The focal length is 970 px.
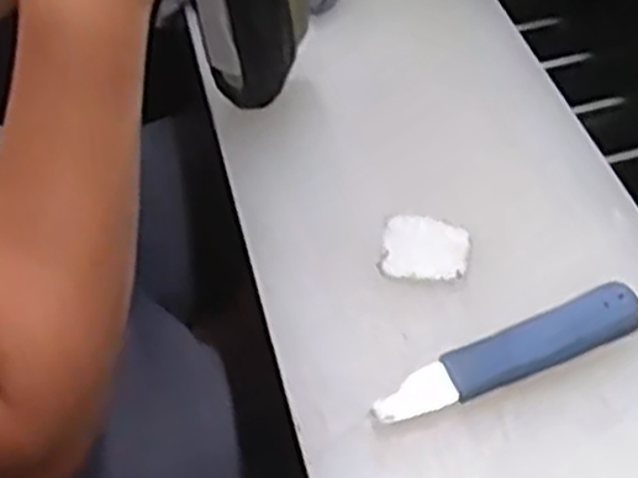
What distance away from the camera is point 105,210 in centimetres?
48.2

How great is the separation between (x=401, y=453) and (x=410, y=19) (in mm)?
390

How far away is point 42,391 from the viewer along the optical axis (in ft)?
1.456

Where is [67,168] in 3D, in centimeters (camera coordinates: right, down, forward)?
(-11.9, -3.4, 48.1)

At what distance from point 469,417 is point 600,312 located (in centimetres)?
9.3

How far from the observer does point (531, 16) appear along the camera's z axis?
85.8 cm

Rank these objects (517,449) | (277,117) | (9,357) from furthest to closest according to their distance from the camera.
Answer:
(277,117)
(517,449)
(9,357)

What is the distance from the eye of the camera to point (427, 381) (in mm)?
518

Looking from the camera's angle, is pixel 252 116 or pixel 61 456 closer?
pixel 61 456

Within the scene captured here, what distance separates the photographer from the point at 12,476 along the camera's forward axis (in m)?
0.469

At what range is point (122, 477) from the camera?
0.644m

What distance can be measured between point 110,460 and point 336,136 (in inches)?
11.58

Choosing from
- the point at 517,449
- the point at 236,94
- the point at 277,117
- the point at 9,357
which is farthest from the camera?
the point at 277,117

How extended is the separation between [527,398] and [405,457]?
73mm

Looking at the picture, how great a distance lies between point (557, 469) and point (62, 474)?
0.244 metres

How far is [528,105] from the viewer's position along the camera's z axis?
2.243ft

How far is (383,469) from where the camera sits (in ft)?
1.639

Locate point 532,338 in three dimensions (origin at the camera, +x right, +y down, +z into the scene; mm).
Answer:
(116, 54, 518)

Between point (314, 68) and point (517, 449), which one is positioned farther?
point (314, 68)

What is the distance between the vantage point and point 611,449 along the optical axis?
48.2 centimetres

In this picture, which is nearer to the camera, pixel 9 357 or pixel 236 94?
pixel 9 357

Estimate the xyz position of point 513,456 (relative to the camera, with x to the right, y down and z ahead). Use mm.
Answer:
(101, 113, 493)

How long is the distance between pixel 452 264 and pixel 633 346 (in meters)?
0.119
